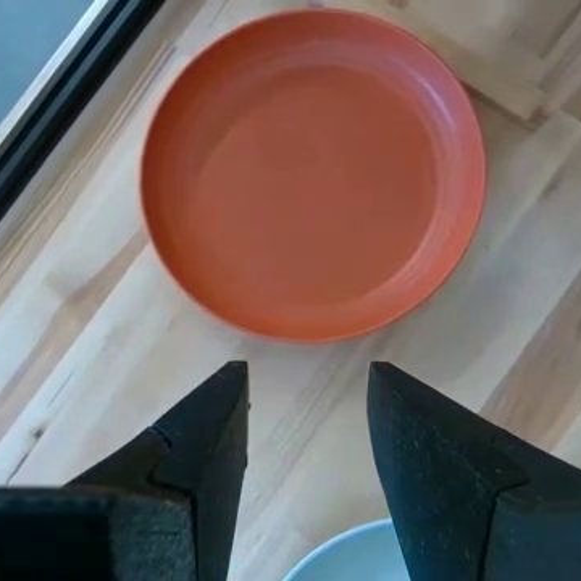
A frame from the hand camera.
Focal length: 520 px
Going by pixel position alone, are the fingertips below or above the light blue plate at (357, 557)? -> above
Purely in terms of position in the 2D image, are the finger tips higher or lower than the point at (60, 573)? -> higher
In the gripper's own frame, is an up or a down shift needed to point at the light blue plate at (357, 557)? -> down
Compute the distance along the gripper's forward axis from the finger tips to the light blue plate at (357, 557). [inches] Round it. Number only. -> 5
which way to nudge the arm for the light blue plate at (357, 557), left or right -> right
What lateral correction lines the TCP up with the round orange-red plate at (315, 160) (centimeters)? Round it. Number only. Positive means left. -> -2
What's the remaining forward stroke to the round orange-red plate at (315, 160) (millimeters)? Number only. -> 236
